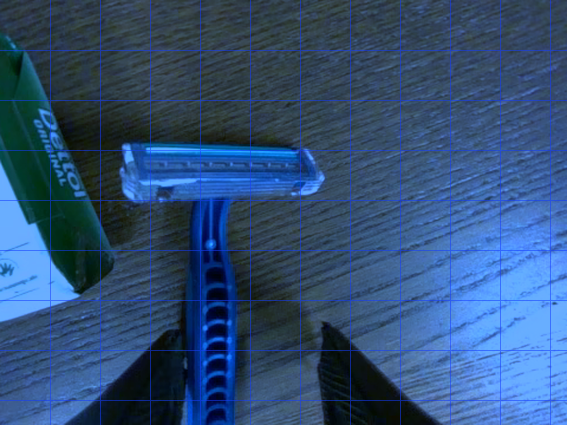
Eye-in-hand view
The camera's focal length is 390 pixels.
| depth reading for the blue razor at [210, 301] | 9 centimeters |
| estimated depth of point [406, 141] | 10 centimeters |
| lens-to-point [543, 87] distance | 10 centimeters |
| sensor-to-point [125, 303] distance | 10 centimeters |
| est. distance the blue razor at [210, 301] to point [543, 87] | 10 centimeters |
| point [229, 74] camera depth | 9 centimeters |
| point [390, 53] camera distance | 10 centimeters |
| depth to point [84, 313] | 10 centimeters |
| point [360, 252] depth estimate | 10 centimeters |
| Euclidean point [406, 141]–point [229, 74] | 5 centimeters |
